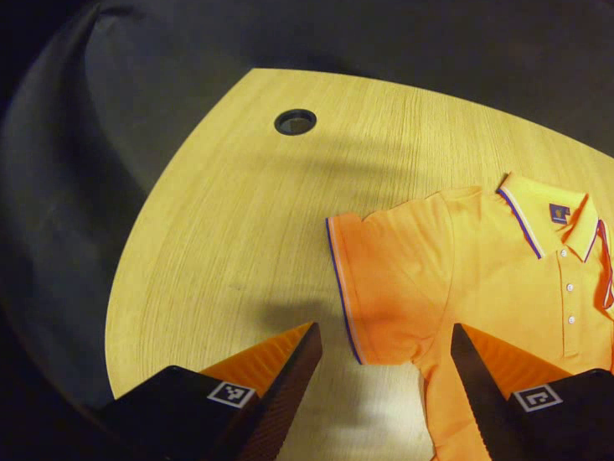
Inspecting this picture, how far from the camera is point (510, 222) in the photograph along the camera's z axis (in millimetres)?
231

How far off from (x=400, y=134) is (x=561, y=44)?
11.27 inches

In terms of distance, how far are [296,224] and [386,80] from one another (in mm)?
307

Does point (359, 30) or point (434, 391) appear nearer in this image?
point (434, 391)

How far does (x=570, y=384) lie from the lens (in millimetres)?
43

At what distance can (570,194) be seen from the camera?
0.750 ft

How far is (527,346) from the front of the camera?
6.74 inches

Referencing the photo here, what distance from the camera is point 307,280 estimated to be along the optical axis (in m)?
0.232

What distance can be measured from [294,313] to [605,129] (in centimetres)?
58.4

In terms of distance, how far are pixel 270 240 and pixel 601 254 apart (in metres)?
0.411

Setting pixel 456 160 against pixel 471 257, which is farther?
pixel 456 160

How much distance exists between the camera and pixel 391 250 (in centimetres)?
23.6

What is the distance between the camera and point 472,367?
0.097m

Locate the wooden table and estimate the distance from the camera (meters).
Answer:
(229, 227), 0.261 meters

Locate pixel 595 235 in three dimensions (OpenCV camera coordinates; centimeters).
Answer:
(37.0, 1.6, 19.6)

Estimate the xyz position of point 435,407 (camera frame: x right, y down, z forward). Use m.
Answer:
(0.093, 0.179, 0.165)

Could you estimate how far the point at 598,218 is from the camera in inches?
8.12

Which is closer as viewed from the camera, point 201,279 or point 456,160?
point 201,279
